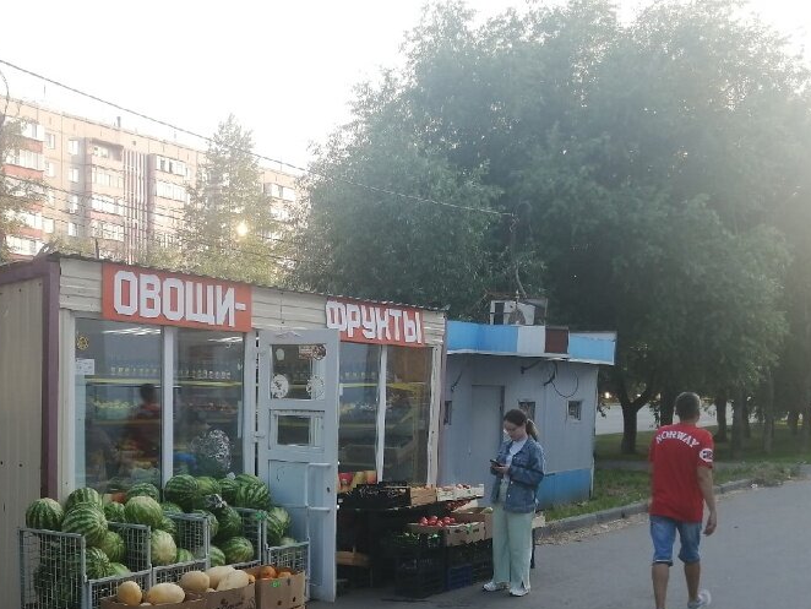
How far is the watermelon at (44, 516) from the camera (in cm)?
665.2
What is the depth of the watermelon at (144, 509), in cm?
703.9
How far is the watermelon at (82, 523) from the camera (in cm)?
650.0
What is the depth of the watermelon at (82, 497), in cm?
687.5
